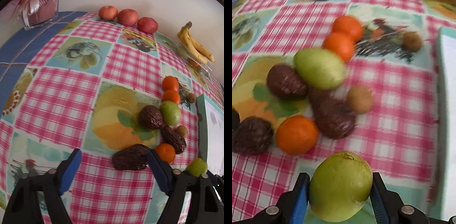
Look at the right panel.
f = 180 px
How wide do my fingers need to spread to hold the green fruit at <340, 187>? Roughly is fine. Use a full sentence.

The width across the green fruit at <340, 187> works out to 4 centimeters.

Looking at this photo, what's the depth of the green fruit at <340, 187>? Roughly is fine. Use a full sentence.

From where the picture was taken, the green fruit at <340, 187> is about 10 centimeters away.

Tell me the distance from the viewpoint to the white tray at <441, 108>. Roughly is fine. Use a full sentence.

Measured from the camera, the white tray at <441, 108> is 15 centimeters away.

